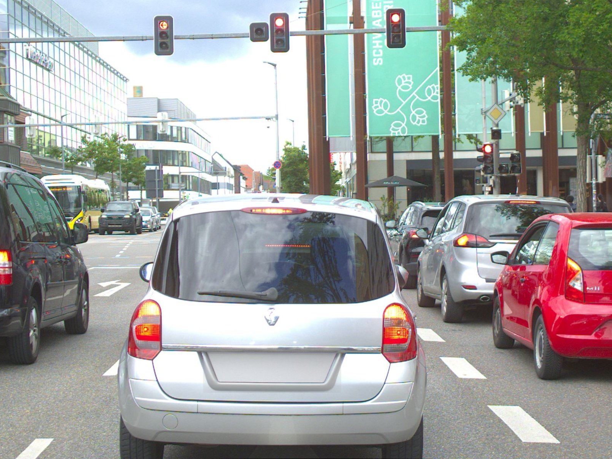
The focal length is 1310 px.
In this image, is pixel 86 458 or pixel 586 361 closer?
pixel 86 458

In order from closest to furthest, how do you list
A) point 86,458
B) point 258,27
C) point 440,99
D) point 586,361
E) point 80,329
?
point 86,458, point 586,361, point 80,329, point 258,27, point 440,99

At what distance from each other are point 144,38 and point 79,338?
21.1 metres

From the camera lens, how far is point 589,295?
11106 mm

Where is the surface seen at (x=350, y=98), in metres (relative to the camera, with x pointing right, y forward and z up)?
(2.18, 64.77, 6.41)

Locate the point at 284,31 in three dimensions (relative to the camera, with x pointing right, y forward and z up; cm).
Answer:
(-57, 3442, 516)

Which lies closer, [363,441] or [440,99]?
[363,441]

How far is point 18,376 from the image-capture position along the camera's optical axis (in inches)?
452

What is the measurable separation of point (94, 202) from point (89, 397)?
6194 cm

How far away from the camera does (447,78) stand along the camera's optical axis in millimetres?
64760

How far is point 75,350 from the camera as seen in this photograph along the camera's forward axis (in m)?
13.4

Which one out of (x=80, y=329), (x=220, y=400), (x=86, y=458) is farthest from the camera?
(x=80, y=329)

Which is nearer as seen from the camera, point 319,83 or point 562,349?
point 562,349

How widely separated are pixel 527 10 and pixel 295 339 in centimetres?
2017

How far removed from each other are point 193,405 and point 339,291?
957 millimetres

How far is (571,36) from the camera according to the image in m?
23.0

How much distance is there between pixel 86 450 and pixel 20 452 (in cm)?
40

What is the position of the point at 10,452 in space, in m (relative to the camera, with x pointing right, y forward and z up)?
(-1.80, 8.00, -1.35)

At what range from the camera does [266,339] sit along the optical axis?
22.6 feet

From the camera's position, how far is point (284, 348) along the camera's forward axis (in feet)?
22.6

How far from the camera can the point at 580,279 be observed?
11.1 meters

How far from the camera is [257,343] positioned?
22.0 feet

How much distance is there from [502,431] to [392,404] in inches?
97.6
